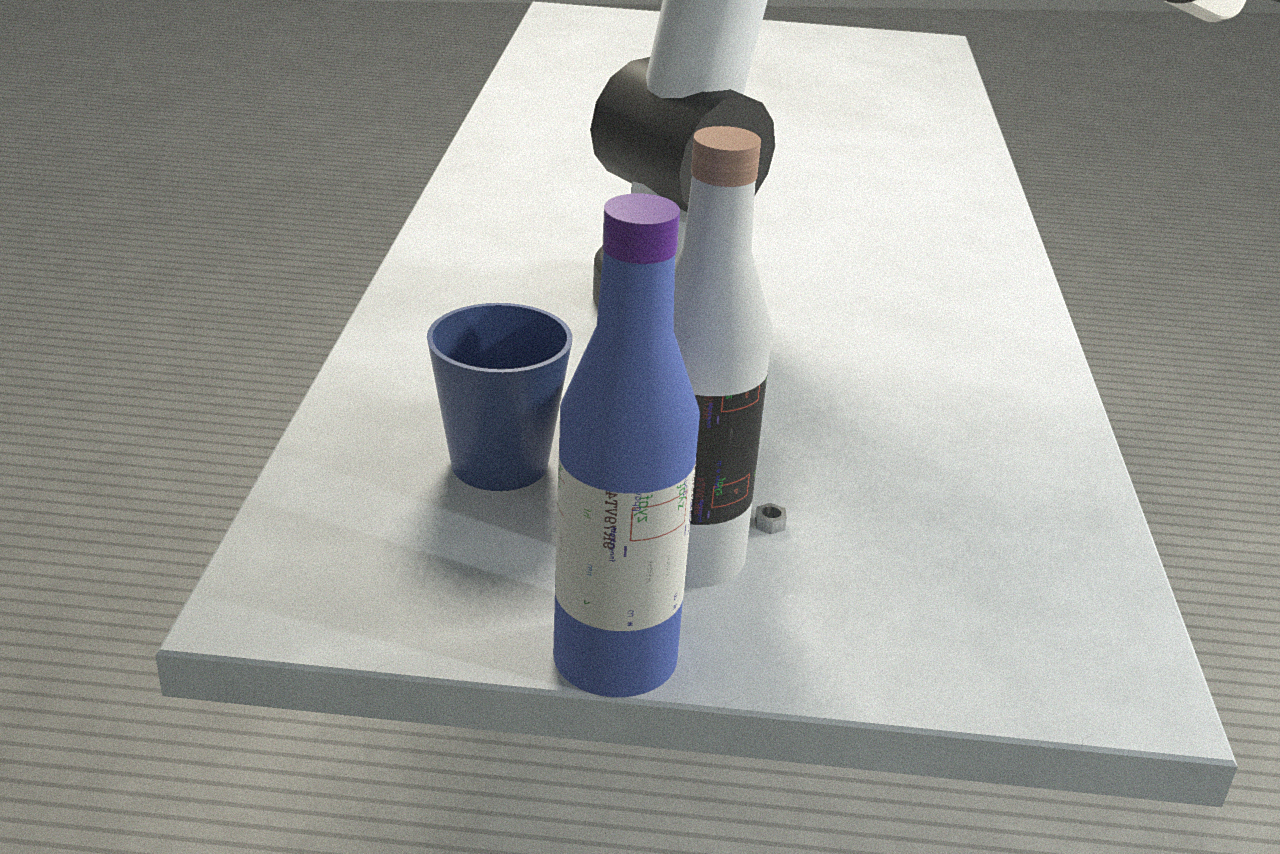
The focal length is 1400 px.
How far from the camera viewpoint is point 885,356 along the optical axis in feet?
3.094

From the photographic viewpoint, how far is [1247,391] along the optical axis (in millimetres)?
2294

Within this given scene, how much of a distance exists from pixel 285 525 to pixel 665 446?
0.866 ft

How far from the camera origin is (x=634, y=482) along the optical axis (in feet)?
1.920

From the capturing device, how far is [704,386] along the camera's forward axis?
2.156ft

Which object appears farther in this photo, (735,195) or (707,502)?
(707,502)

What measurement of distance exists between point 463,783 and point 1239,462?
1.297 meters

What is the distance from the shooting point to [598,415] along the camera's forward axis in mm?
576

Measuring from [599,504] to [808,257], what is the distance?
52.5cm

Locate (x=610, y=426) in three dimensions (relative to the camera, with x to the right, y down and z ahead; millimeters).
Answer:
(-12, 0, 575)

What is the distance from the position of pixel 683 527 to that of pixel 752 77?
91.6 centimetres

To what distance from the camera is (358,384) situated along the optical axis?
87.4cm

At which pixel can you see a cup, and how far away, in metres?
[499, 403], 0.744 metres

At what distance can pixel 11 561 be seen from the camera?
5.739 feet

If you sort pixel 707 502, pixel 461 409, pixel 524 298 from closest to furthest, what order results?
pixel 707 502, pixel 461 409, pixel 524 298

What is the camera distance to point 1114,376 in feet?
7.587

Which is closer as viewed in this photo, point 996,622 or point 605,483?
point 605,483

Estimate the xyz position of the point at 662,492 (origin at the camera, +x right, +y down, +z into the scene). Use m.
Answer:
(0.010, 0.028, 0.592)
